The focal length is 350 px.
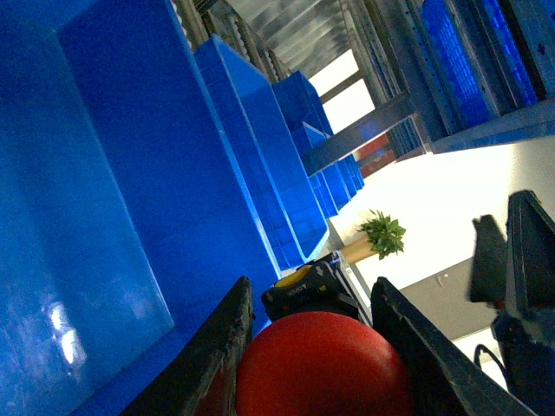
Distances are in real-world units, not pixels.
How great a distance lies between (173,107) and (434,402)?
15.52 inches

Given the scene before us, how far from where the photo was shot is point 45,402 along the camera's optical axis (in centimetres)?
27.7

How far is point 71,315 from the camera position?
0.32 meters

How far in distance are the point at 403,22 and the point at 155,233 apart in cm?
73.5

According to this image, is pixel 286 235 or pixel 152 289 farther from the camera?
pixel 286 235

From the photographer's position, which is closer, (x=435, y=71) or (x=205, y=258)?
(x=205, y=258)

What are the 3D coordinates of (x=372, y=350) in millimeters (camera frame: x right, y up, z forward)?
(20, -28, 70)

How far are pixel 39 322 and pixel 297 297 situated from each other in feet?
0.96

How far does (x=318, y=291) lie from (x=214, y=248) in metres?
0.31

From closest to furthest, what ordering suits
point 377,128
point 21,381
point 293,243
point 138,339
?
1. point 21,381
2. point 138,339
3. point 293,243
4. point 377,128

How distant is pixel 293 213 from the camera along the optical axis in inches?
33.64

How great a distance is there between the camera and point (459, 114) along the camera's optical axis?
71.4 cm

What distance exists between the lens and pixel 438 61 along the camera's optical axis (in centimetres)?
71.4

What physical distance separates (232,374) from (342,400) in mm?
22

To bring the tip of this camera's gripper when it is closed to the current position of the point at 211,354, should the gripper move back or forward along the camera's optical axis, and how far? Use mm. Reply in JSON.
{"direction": "back", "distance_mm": 33}

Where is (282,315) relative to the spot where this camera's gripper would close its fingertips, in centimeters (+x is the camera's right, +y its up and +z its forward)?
(-0.7, -0.9, 0.1)

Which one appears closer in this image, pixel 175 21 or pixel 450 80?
pixel 175 21

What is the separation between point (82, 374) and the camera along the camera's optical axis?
1.023ft

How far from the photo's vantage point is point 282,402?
68 millimetres

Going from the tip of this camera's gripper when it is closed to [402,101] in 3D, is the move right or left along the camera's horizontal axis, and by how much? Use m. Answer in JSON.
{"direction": "right", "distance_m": 0.315}

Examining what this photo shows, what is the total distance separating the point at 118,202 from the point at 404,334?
1.345 feet

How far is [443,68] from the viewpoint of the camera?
715 mm

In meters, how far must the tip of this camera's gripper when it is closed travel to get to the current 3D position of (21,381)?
0.29

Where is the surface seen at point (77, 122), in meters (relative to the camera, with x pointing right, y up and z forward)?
(-0.234, 0.107, 0.405)

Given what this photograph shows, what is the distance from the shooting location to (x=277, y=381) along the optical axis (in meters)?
0.07

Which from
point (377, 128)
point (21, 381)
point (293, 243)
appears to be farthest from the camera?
point (377, 128)

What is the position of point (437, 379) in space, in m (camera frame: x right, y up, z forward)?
(0.031, -0.031, 0.065)
